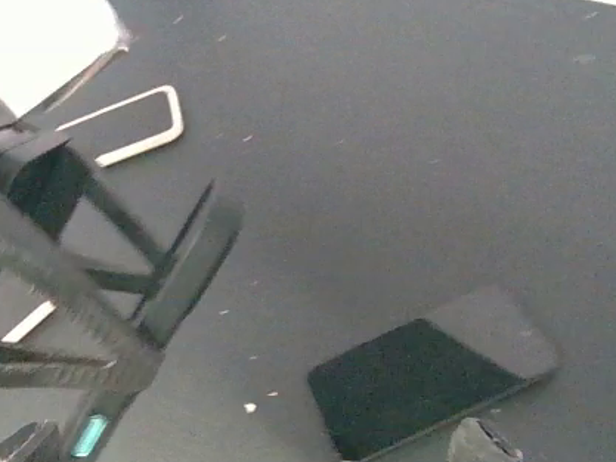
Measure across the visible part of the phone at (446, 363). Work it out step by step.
Actual size ≈ 14.4 cm
Opposite edges: (324, 422), (531, 324)
Size in pixels = sqrt((531 - 324)^2 + (422 - 324)^2) = 229 px
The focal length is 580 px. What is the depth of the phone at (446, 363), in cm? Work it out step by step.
Distance from the camera = focal length * actual size / size in pixels = 580 * 14.4 / 229 = 36.5 cm
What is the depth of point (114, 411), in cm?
21.0
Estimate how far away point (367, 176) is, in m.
0.477
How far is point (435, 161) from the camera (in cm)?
46.6
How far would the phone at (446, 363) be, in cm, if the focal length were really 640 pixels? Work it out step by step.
Distance from the camera = focal length * actual size / size in pixels = 640 * 14.4 / 229 = 40.2 cm
